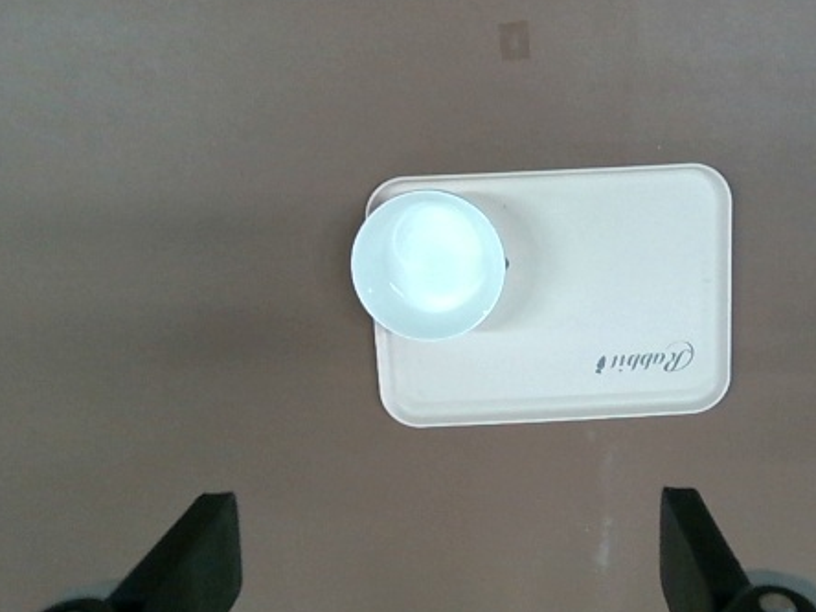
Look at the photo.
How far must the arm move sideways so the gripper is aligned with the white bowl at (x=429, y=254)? Around 4.7 cm left.
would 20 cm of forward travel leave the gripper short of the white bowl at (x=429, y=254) yes
